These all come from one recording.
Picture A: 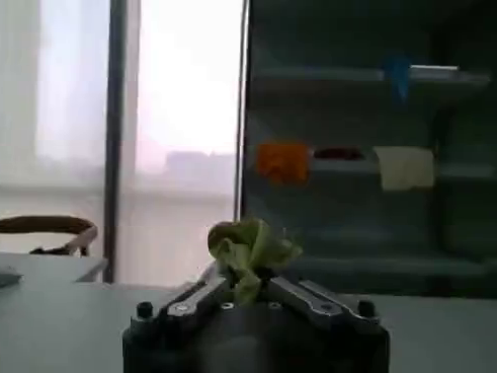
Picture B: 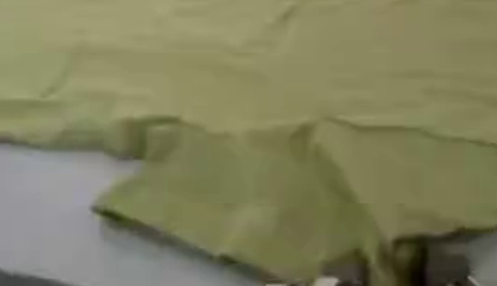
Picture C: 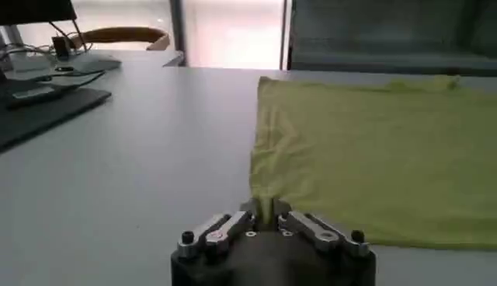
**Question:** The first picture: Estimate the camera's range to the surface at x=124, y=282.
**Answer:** 1.79 m.

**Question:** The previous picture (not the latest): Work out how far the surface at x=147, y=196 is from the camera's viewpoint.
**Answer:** 0.28 m.

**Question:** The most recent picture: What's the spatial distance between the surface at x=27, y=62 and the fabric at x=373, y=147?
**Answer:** 0.80 m.

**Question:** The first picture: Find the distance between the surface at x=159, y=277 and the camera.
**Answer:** 1.79 m.

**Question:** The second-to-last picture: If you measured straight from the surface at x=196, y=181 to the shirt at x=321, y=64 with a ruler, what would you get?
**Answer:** 0.12 m.

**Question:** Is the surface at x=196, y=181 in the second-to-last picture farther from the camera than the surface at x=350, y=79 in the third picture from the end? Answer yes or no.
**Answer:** No.

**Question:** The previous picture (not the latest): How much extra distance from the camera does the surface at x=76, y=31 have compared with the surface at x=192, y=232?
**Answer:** 0.19 m.

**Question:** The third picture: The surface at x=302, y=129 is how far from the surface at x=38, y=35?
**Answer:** 2.27 m.

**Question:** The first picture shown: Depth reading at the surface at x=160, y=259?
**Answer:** 1.79 m.

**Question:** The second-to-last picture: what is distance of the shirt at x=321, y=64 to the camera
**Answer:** 0.37 m.

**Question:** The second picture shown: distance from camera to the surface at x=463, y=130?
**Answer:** 0.29 m.

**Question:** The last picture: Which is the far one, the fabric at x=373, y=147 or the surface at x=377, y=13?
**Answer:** The surface at x=377, y=13.

